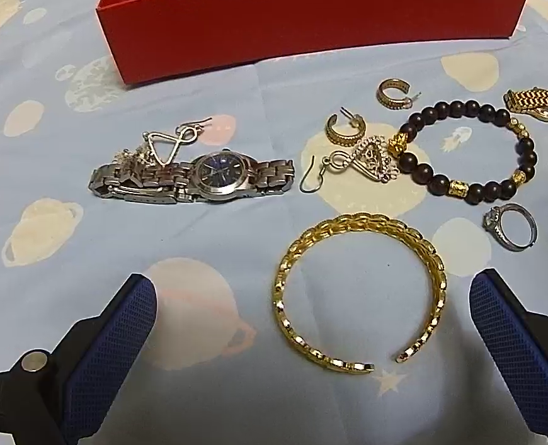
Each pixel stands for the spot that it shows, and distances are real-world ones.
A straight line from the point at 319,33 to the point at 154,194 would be 0.114 m long.
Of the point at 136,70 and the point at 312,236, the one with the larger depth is the point at 136,70.
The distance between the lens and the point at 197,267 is 0.140 m.
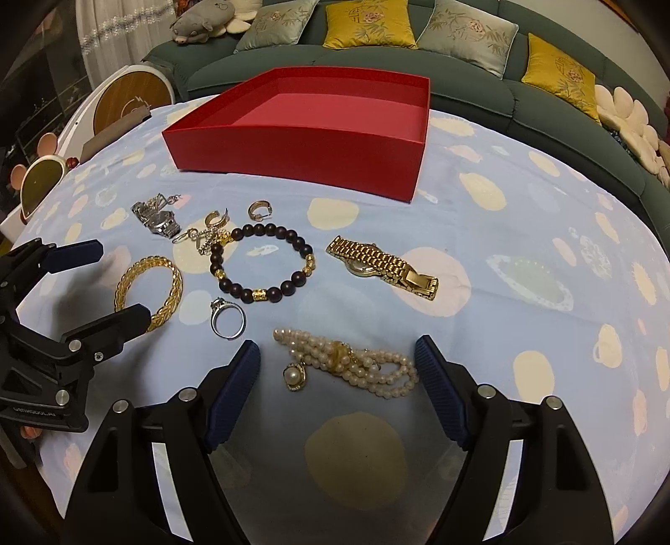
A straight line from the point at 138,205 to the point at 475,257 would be 0.288 m long.
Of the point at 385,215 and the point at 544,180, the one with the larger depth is the point at 544,180.
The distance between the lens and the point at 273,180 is 0.198 m.
